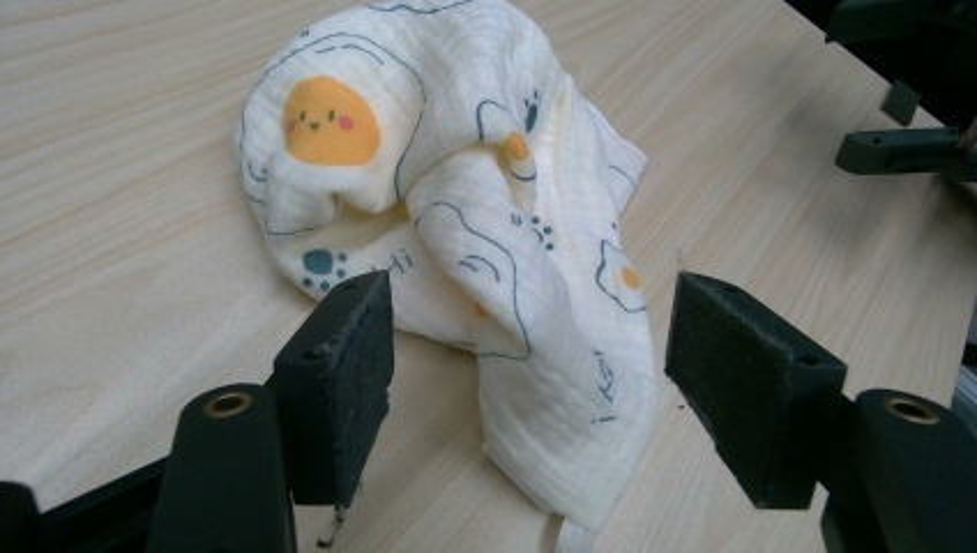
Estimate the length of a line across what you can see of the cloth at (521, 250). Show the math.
Actual size ≈ 16.5 cm
Edge pixels: (293, 42), (654, 371)
Size in pixels = √((654 − 293)² + (371 − 42)²) = 488 px
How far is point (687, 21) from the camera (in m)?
0.315
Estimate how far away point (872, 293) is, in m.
0.247
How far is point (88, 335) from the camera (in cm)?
14.0
